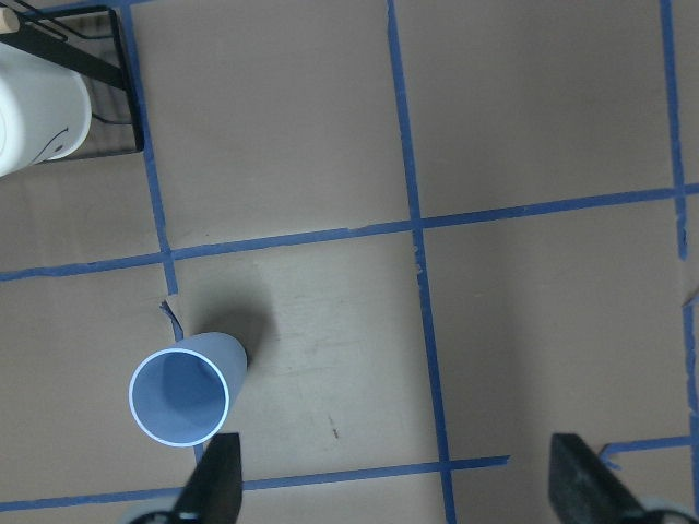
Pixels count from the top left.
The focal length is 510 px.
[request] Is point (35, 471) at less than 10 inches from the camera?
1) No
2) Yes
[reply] 1) No
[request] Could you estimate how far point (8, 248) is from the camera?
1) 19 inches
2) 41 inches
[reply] 1) 19 inches
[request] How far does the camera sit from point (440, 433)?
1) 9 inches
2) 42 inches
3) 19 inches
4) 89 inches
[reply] 3) 19 inches
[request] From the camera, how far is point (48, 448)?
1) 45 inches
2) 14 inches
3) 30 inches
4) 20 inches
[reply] 4) 20 inches
